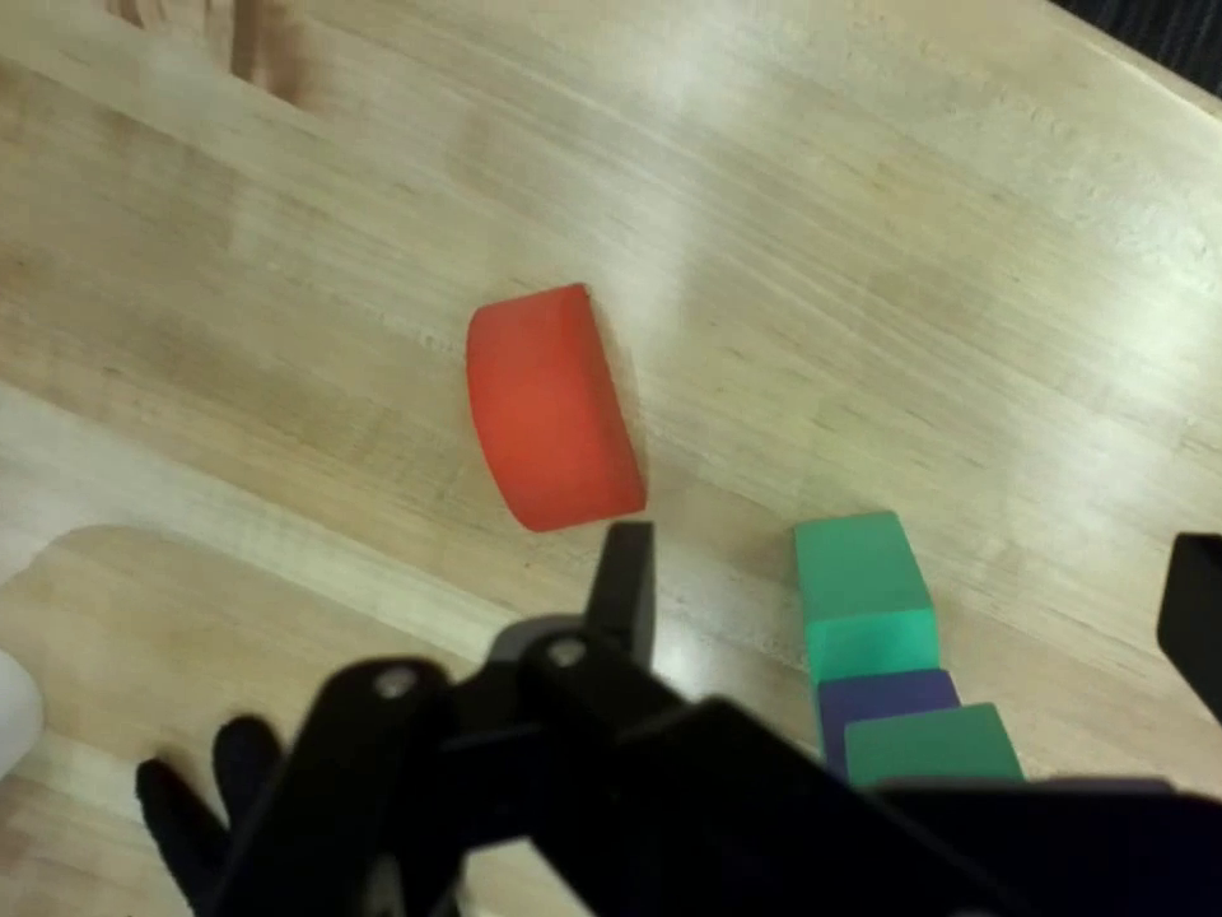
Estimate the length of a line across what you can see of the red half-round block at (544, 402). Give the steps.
Physical size ≈ 7.7 cm
Endpoints: (513, 298), (581, 525)
Apparent size = √((581 - 513)² + (525 - 298)²) = 237 px
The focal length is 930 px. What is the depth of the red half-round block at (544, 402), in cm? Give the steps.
Depth = focal length × physical size / apparent size = 930 × 7.7 / 237 = 30.2 cm
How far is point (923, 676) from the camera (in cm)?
26.1
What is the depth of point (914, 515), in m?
0.33
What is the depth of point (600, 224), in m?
0.30
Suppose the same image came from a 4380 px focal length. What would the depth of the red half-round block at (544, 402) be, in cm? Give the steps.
Depth = focal length × physical size / apparent size = 4380 × 7.7 / 237 = 142.3 cm
